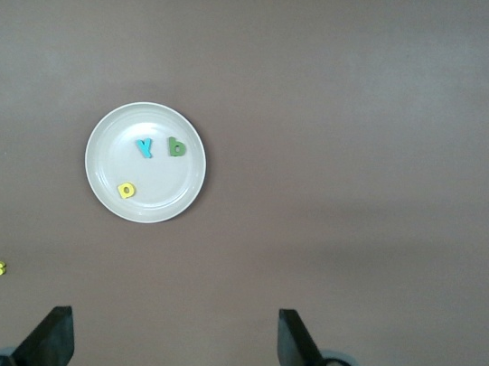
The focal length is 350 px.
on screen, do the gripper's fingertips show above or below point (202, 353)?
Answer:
Above
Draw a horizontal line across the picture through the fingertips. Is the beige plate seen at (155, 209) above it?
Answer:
Yes
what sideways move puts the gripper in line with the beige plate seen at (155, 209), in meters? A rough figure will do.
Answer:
Left: 0.06 meters
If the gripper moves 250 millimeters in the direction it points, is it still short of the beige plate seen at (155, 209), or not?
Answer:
Yes
